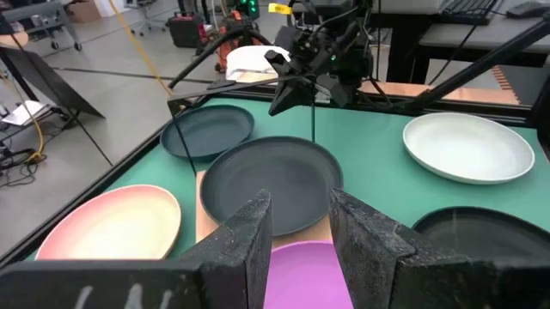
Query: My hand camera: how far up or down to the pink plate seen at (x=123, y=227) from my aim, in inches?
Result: Down 7.5 inches
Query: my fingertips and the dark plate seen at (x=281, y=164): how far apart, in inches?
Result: 12.6 inches
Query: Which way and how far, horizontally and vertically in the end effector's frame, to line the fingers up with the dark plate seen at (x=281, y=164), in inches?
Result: Left 0.2 inches and down 4.0 inches
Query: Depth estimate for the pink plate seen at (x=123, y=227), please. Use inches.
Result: 16.6 inches
